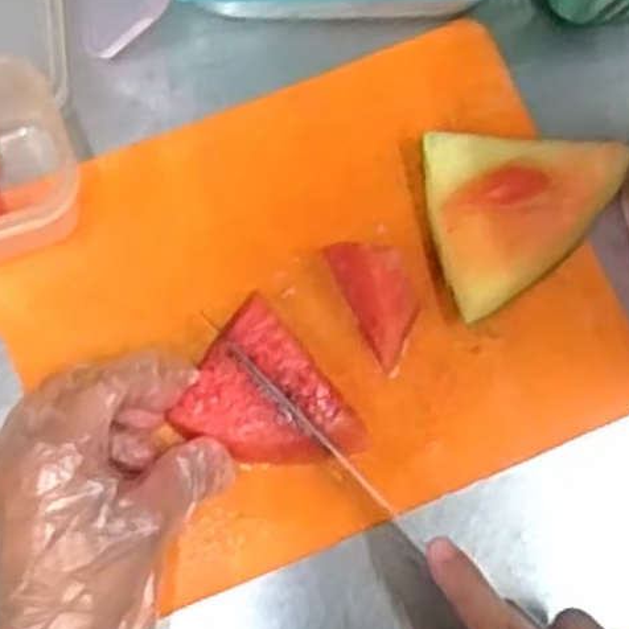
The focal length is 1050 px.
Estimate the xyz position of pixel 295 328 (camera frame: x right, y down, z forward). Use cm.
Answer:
(-0.9, 0.6, 46.8)

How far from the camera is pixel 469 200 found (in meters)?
0.457

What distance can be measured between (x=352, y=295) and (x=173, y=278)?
81 millimetres

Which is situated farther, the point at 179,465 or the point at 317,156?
the point at 317,156

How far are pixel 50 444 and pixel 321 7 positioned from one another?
235 mm

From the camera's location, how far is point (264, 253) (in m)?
0.474

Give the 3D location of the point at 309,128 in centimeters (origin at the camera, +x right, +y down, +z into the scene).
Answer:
(-0.2, -8.6, 48.2)

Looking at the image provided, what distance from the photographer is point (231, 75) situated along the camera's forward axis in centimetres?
51.1

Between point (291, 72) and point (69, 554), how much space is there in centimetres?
25.3

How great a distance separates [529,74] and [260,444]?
232 mm

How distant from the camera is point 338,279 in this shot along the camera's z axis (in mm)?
471

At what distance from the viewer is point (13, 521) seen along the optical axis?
38.3 cm

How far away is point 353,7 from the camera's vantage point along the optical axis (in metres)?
0.479

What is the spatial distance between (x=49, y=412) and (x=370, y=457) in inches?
5.50

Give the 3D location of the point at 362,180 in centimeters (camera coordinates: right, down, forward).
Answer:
(2.2, -6.2, 48.2)

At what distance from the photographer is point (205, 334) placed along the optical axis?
46.4 centimetres

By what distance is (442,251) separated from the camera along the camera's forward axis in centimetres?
46.5

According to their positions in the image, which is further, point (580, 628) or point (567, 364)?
point (567, 364)

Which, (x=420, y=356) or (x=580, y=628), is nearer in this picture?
(x=580, y=628)

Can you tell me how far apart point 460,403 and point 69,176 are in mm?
196

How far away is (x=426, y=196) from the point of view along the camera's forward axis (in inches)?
18.65
